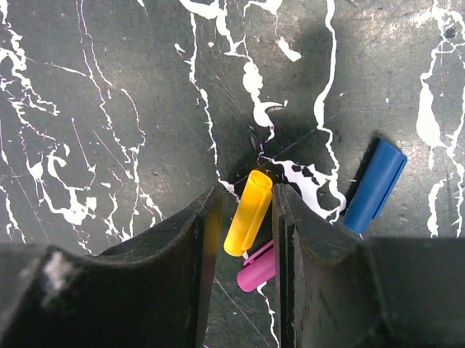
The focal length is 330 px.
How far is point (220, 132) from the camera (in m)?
0.149
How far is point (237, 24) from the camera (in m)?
0.134
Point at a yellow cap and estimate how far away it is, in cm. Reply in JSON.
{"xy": [255, 200], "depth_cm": 14.4}
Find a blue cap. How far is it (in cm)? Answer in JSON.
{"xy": [383, 171], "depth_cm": 13.2}
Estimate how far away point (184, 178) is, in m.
0.159
